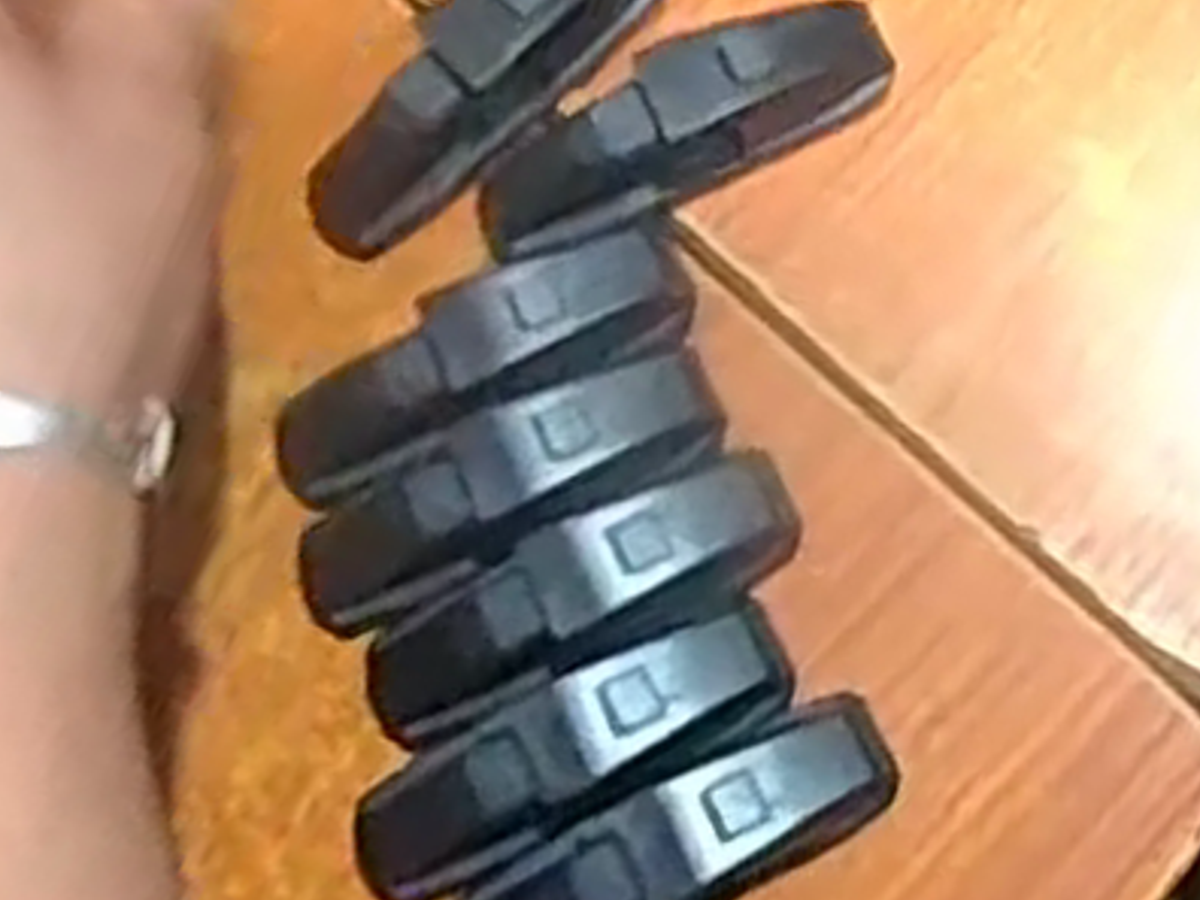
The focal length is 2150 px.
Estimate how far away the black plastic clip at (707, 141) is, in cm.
37.4
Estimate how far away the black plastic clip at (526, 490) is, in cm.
36.0
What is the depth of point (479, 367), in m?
0.354
